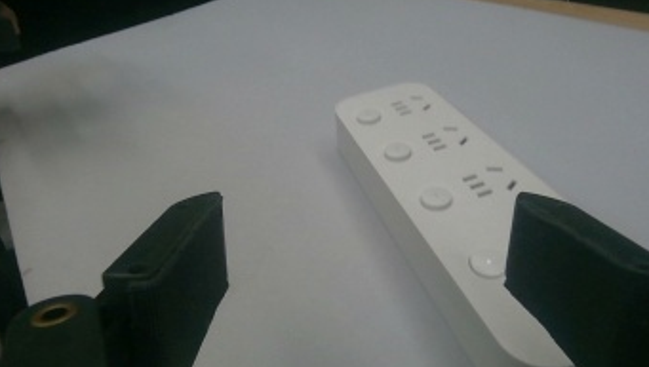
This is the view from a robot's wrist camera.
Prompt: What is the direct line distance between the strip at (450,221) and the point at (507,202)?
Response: 0.029 meters

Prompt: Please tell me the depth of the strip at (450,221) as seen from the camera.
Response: 0.183 meters

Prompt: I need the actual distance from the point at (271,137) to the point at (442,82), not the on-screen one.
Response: 0.152 meters

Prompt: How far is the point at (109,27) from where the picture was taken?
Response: 0.630 meters

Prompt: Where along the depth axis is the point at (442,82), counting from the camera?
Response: 0.349 meters

